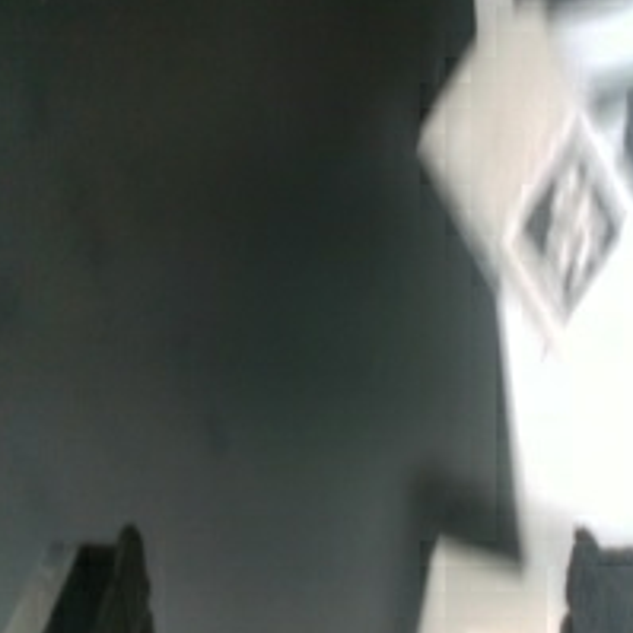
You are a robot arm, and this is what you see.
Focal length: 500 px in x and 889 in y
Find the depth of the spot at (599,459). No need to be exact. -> 6 inches
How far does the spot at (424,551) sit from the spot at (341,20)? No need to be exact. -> 4 inches
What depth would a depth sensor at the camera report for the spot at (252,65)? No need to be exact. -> 6 inches
